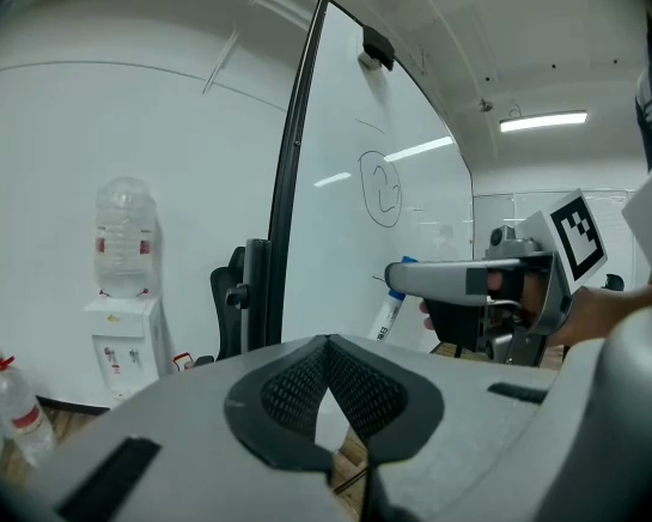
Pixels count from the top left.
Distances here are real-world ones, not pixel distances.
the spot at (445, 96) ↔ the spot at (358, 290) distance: 232.1 centimeters
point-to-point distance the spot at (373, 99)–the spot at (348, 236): 27.3 centimeters
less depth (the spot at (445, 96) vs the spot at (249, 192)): the spot at (249, 192)
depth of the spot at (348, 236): 24.6 centimeters
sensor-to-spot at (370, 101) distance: 25.2 centimeters
